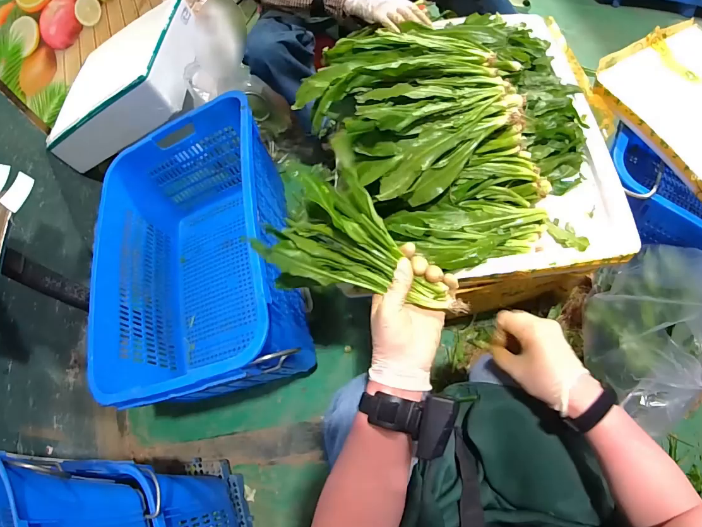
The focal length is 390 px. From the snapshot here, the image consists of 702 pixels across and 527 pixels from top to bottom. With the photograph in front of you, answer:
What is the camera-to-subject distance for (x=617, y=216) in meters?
0.462

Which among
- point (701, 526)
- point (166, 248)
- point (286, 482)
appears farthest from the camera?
point (166, 248)

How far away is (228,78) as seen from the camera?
0.967 metres

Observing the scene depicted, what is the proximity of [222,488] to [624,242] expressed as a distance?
934 mm

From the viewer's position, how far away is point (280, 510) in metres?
0.790

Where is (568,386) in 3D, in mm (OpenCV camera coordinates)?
(214, 125, 332)

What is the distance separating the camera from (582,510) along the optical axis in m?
0.341

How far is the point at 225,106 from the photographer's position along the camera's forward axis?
80.9 centimetres

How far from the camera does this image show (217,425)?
0.922 meters

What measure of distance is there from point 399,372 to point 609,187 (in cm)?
42.1

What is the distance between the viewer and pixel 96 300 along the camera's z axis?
2.180 feet

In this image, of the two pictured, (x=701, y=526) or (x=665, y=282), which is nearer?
(x=701, y=526)

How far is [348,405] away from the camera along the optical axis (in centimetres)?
45.4

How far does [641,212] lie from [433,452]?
55.0 cm

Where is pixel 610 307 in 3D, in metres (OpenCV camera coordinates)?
(0.474, 0.082, 0.598)

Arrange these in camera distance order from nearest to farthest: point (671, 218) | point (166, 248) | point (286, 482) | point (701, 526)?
point (701, 526)
point (671, 218)
point (286, 482)
point (166, 248)

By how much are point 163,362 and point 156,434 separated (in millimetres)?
343

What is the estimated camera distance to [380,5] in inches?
24.43

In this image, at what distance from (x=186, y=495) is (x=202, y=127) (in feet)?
2.603

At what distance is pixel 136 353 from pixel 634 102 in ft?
3.527

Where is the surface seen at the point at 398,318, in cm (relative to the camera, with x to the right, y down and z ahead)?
(4.9, 5.6, 39.7)

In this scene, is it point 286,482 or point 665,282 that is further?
point 286,482
